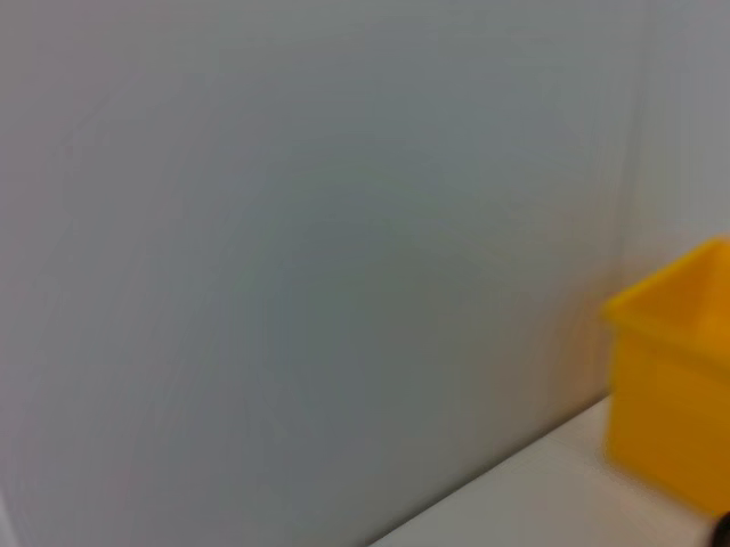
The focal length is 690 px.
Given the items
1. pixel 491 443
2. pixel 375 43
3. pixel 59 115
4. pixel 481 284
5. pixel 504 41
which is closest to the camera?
pixel 59 115

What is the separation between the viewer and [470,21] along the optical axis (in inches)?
13.59

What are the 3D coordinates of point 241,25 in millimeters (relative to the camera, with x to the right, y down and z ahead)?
(-46, -99, 275)

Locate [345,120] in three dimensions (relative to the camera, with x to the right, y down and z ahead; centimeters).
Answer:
(-0.6, -7.2, 32.1)

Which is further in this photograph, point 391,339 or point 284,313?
point 391,339

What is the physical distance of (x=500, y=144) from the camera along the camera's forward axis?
39.1 cm

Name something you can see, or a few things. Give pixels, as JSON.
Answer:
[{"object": "bin", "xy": [673, 388]}]

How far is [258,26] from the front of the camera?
0.918 feet

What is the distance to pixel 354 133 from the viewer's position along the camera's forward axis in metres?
0.327

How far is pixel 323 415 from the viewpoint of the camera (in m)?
0.393

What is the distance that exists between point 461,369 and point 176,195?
234mm

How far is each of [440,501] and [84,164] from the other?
0.322 metres

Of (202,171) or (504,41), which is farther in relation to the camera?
(504,41)

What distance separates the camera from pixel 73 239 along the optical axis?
27.6cm

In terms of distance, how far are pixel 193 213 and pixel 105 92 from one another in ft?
0.199

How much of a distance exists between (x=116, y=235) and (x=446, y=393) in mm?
246

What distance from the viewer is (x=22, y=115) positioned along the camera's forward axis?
25.0 centimetres

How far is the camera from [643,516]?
437mm
